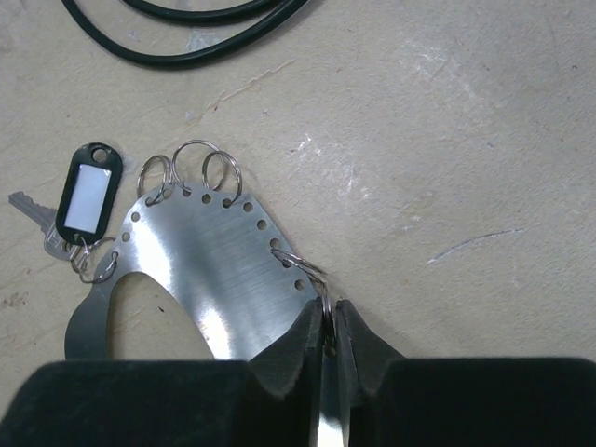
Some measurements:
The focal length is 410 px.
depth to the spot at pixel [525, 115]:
14.2 cm
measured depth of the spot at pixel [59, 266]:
20.4 cm
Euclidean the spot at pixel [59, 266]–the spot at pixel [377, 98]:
16.9 cm
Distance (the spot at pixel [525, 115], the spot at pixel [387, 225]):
6.5 cm
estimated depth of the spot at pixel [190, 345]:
17.6 cm
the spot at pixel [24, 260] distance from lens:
21.2 cm
